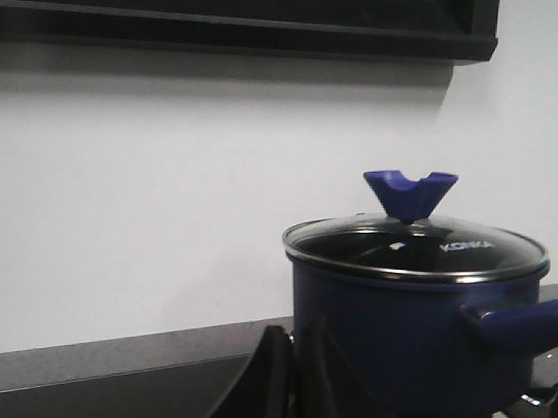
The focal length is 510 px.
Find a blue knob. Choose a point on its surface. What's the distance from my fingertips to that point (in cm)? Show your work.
Where the fingertips would meet: at (293, 361), depth ≈ 11.6 cm
Blue knob: at (409, 192), depth ≈ 31.5 cm
Forward = object depth - fingertip depth = 31.5 - 11.6 = 19.9 cm
Right of the fingertips ≈ 7.1 cm
Down from the fingertips ≈ -4.9 cm
Total distance = √(forward² + right² + down²) = √(19.9² + 7.1² + (-4.9)²) = 21.7 cm
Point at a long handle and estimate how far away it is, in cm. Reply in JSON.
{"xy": [557, 323], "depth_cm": 21.1}
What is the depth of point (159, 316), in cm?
55.9
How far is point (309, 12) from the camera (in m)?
0.514
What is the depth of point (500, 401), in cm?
28.1
